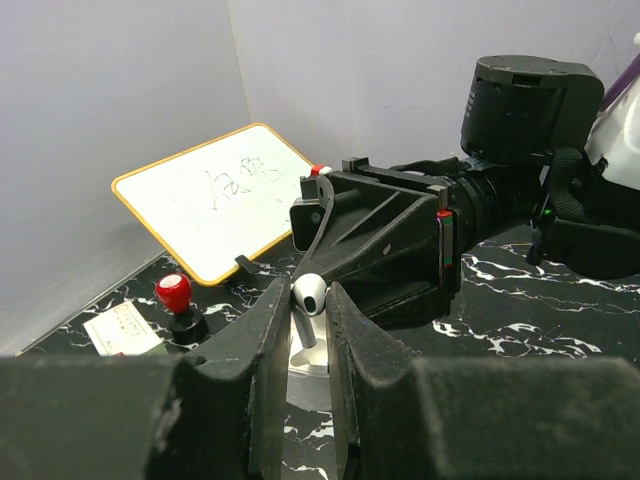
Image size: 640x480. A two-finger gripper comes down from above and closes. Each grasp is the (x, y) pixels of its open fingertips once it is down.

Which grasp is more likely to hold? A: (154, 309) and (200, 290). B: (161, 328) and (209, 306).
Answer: A

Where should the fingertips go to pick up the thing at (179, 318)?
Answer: [[146, 316], [212, 292]]

